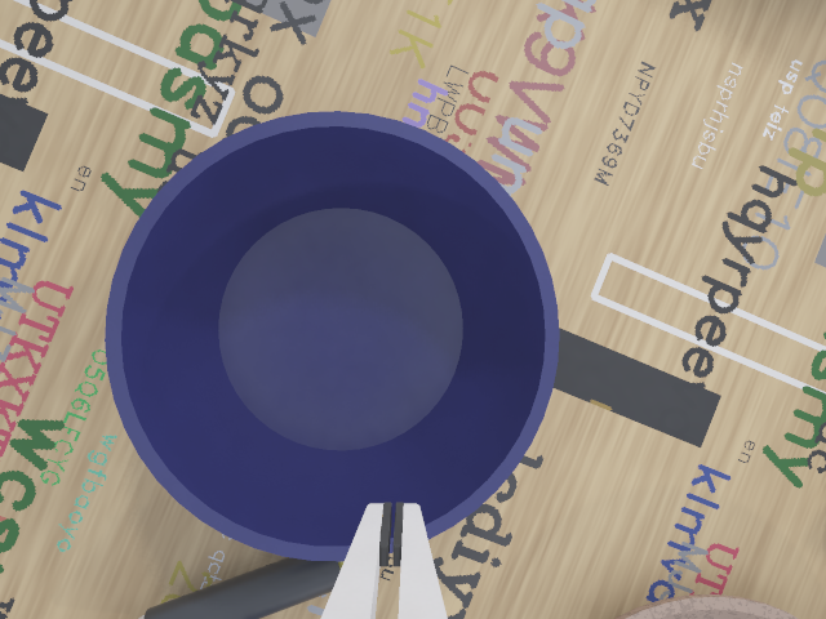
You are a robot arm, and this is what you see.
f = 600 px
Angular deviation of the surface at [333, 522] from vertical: 10 degrees
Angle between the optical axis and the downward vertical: 6 degrees
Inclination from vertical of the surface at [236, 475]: 18 degrees
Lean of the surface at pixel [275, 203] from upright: 30 degrees
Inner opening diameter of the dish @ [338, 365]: 11 centimetres
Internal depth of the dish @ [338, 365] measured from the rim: 4 centimetres
